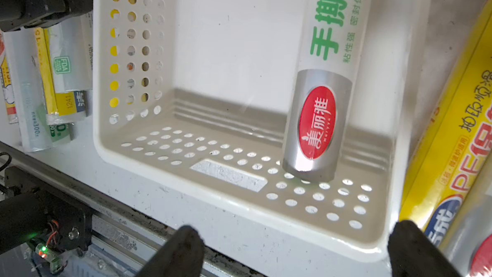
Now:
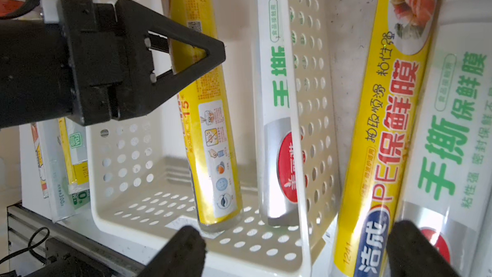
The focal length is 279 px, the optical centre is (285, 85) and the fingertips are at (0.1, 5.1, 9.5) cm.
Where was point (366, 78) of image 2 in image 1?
[473, 60]
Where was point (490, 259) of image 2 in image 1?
out of view
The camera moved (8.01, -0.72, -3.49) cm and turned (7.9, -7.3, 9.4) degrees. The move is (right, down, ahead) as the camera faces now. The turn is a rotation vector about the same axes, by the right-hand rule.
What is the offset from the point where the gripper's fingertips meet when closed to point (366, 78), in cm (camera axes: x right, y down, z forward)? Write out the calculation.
Match in image 1: (473, 60)
Lens distortion: small
Without the rotation = (473, 60) rotated by (-7.9, 7.3, -9.4) degrees = (523, 62)
Parallax in x = 523 - 366 = 157 px
Pixels from centre = 523 - 285 = 238 px
Depth = (focal length * move right - pixels from centre * move ahead) / parallax = (279 * 8.01 - 238 * (-3.49)) / 157 = (2234.79 - (-830.62)) / 157 = 3065.41 / 157 = 19.5 cm
Right of the camera = (x - centre x) * depth / focal length = (366 - 285) * 19.5 / 279 = 5.7 cm
Down from the camera = (y - centre y) * depth / focal length = (78 - 85) * 19.5 / 279 = -0.5 cm
From the fingertips = (right, down, depth) - fingertips = (5.7, -0.5, 19.5) - (0.1, 5.1, 9.5) = (5.6, -5.6, 10.0) cm
If I closed now, would that point be between the fingertips? no
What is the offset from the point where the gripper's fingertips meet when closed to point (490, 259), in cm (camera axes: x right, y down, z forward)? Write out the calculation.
Match in image 1: out of view, so can't triangulate
Depth ~ 15.9 cm
Right of the camera ~ 11.6 cm
Down from the camera ~ 9.3 cm
From the fingertips = (right, down, depth) - fingertips = (11.6, 9.3, 15.9) - (0.1, 5.1, 9.5) = (11.5, 4.2, 6.4) cm
If I closed now, would that point be between the fingertips? no
